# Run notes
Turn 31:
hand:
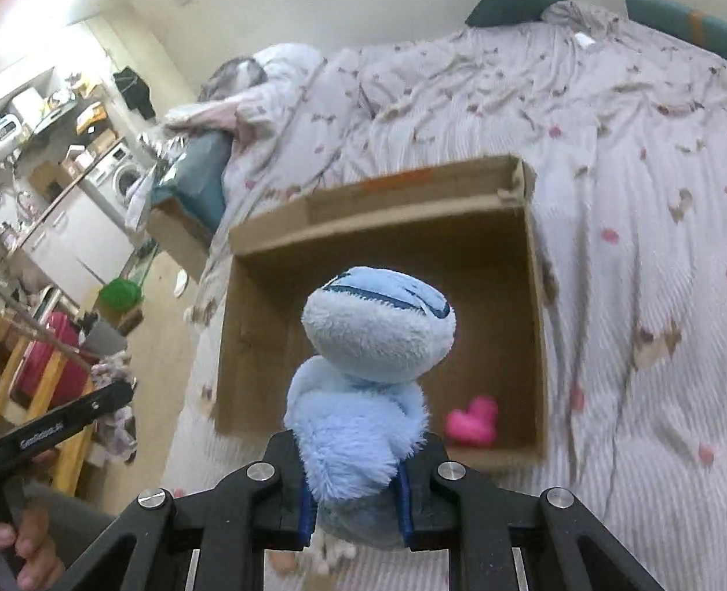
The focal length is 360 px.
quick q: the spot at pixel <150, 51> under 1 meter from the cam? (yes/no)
No
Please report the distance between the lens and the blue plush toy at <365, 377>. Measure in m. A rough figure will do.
0.10 meters
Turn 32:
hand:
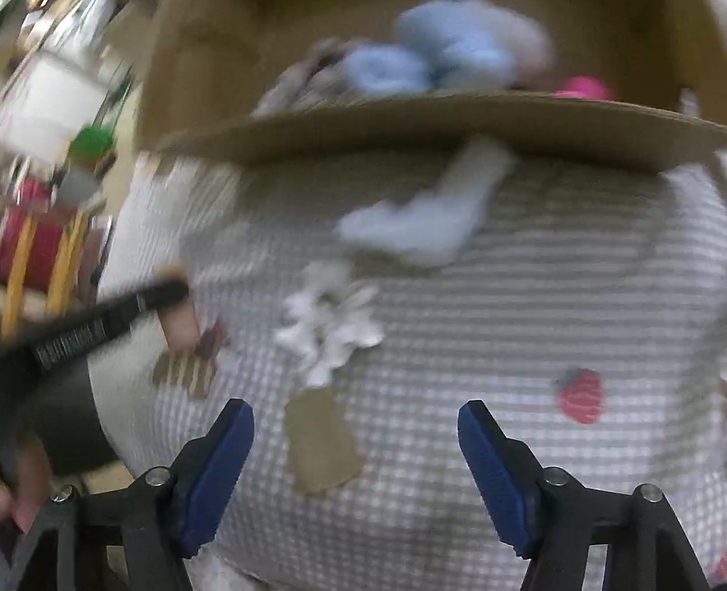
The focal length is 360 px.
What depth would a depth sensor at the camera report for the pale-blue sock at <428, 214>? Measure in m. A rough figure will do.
0.14 meters
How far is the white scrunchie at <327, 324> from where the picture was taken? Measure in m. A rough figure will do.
0.16 meters
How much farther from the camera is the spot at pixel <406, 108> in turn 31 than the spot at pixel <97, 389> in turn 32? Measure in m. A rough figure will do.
0.56 meters
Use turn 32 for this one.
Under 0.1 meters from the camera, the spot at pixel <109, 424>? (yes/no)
No
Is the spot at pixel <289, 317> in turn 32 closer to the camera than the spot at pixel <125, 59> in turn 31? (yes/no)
Yes
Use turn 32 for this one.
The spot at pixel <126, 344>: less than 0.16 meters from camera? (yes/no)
No
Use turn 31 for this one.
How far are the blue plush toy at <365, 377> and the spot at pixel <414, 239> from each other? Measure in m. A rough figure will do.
0.22 meters
